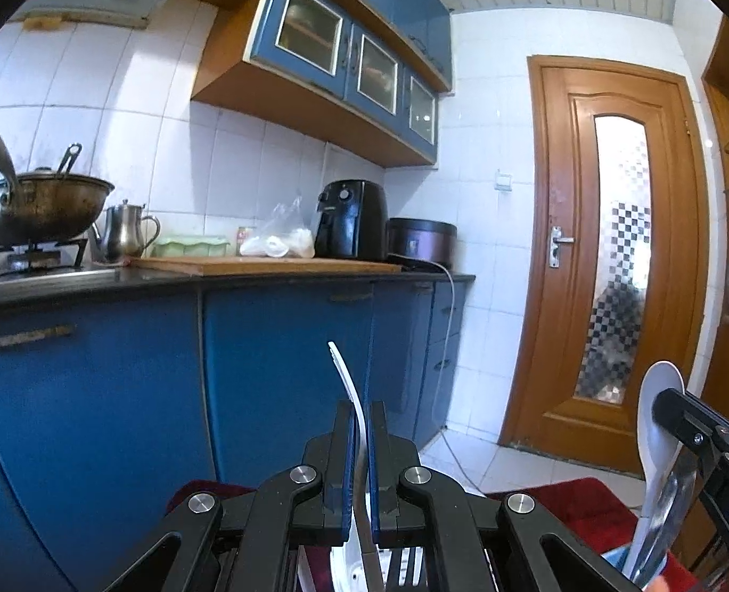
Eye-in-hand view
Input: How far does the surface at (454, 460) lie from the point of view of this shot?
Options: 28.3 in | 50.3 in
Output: 50.3 in
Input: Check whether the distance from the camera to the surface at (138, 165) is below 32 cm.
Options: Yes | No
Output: No
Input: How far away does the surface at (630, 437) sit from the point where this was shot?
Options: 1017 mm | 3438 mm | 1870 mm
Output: 1017 mm
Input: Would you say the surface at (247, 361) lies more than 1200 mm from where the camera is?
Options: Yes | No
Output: No
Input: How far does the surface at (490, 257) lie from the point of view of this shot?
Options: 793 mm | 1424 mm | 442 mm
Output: 1424 mm
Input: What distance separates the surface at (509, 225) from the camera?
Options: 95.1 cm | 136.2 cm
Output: 136.2 cm
